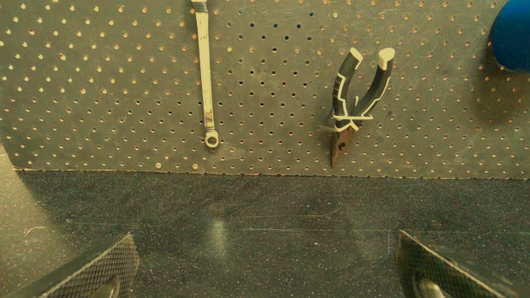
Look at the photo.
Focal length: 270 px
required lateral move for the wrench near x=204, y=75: left
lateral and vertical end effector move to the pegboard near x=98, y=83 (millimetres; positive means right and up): -213, 2
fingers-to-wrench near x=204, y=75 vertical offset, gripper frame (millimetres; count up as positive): 12
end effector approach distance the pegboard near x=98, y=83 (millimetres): 244
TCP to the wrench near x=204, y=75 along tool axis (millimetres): 248
